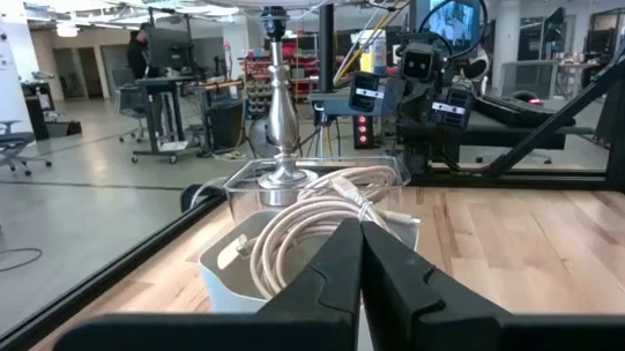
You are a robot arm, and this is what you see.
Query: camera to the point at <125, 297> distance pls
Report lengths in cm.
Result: 44.6 centimeters.
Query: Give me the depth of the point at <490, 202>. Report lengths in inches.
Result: 25.1 inches.
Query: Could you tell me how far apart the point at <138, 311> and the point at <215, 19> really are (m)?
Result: 5.192 meters.
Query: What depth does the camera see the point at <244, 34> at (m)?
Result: 4.913 meters.
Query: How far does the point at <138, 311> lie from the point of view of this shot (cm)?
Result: 41.9 centimeters.
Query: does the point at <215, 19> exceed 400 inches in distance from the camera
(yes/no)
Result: No.
